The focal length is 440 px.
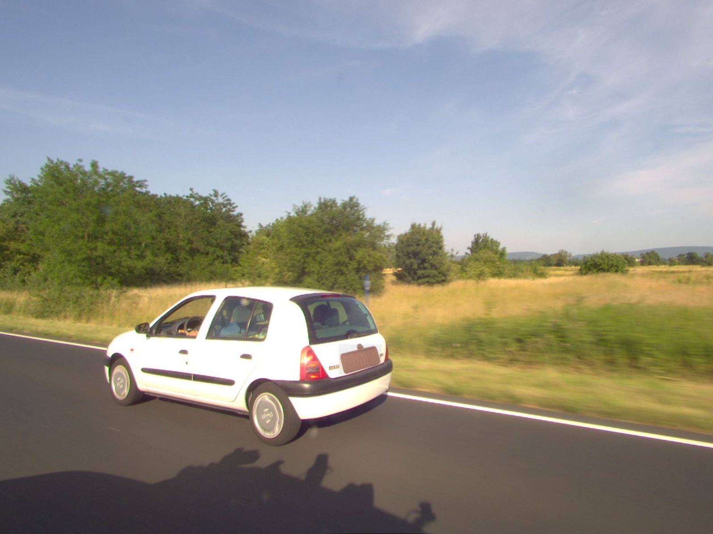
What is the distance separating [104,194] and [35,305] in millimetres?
10071

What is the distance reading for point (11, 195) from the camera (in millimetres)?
42555

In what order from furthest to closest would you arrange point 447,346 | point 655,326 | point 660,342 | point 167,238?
point 167,238, point 447,346, point 655,326, point 660,342

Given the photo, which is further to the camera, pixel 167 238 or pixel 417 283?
pixel 167 238

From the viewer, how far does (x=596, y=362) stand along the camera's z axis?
29.5 feet

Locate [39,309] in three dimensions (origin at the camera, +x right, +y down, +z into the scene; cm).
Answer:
(-1595, 205, 2291)

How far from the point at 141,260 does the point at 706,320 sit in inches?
1295

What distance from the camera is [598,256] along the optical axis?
73.6 metres

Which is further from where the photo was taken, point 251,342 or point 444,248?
point 444,248

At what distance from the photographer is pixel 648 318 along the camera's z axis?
390 inches

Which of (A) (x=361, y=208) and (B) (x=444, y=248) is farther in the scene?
(B) (x=444, y=248)

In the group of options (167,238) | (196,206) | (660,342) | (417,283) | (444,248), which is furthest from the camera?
(196,206)

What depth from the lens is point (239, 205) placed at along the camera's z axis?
2399 inches

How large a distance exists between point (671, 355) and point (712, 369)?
25.7 inches

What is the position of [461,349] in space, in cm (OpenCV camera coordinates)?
(255, 193, 1043)

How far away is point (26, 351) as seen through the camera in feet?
30.6

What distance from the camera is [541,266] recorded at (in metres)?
63.3

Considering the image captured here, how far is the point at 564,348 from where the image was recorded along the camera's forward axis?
9289 mm

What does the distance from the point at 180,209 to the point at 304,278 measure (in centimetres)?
3065

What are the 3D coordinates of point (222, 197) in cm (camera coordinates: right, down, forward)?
(-1788, -890, 5961)

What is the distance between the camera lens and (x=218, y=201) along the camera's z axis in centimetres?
5984

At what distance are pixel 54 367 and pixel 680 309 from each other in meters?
14.5

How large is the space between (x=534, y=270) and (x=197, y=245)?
156 ft
